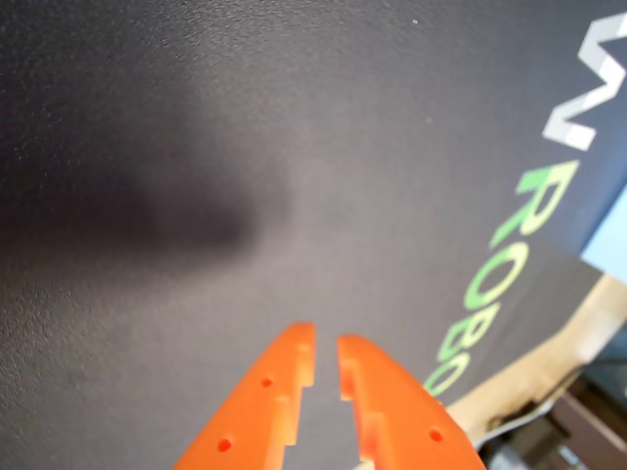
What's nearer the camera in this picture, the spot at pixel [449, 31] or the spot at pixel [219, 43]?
Between the spot at pixel [449, 31] and the spot at pixel [219, 43], the lens is nearest to the spot at pixel [219, 43].
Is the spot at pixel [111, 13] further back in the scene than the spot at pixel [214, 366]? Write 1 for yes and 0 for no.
0
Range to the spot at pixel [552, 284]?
The spot at pixel [552, 284] has a depth from the camera of 422 mm.
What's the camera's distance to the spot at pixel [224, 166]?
The spot at pixel [224, 166] appears at a camera distance of 117 mm.
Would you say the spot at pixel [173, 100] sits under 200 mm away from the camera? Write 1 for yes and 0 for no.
1
